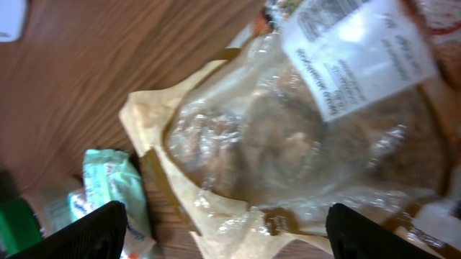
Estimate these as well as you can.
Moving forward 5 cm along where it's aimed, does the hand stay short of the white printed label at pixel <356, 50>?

no

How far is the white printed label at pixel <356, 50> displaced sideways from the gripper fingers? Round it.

right by 5 cm

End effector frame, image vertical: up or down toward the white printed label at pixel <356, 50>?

up

